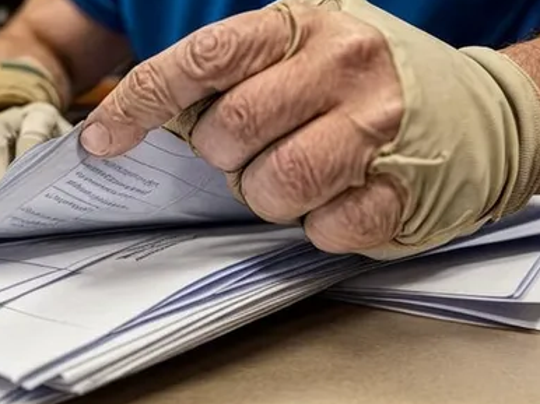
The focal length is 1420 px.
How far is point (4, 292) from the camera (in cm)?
58.8
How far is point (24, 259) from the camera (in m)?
0.635
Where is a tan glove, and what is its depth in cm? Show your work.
Location: (441, 127)
Endpoints: (273, 4), (530, 195)
Apparent size = √((530 − 273)² + (195 − 4)²) = 320 px
Actual size ≈ 13.1 cm
Depth = focal length × actual size ÷ apparent size = 1420 × 13.1 ÷ 320 = 58.1 cm
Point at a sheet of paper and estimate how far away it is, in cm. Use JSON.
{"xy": [101, 192], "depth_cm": 62.9}
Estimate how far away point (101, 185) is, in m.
0.625
